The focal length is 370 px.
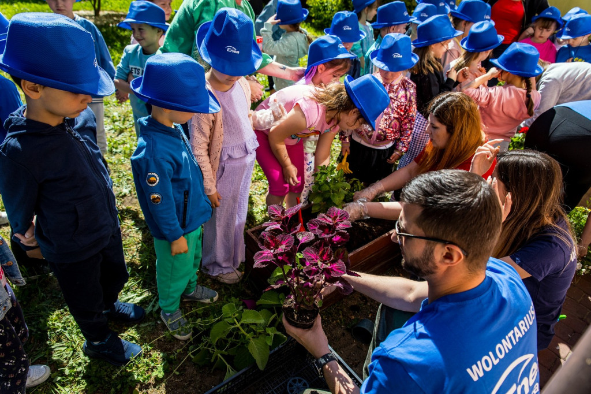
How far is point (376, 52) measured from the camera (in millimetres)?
3955

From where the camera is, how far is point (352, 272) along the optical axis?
197 cm

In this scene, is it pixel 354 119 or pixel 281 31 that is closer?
pixel 354 119

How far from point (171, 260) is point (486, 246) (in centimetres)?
184

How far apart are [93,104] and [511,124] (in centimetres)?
411

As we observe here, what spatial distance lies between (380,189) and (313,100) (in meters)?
0.96

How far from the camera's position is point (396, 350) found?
1.31m

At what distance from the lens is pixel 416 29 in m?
4.89

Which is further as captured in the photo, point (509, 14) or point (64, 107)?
point (509, 14)

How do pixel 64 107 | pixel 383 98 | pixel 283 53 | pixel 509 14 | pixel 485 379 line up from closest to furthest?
pixel 485 379 < pixel 64 107 < pixel 383 98 < pixel 283 53 < pixel 509 14

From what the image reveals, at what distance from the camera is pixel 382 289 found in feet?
6.78

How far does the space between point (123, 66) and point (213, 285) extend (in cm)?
232

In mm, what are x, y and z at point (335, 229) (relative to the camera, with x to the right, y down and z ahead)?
(199, 164, 1873)

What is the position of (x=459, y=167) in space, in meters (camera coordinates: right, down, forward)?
(1.22, -0.22, 2.78)

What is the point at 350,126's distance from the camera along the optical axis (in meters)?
2.82

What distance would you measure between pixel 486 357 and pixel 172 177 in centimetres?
176

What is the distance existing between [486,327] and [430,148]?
195 centimetres

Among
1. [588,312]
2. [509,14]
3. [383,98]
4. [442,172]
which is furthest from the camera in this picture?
[509,14]

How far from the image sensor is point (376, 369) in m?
1.34

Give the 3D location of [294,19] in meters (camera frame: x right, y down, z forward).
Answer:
(-0.02, -2.19, 4.60)

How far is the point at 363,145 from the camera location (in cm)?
364

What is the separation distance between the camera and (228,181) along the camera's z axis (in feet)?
9.12

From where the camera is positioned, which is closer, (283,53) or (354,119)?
(354,119)
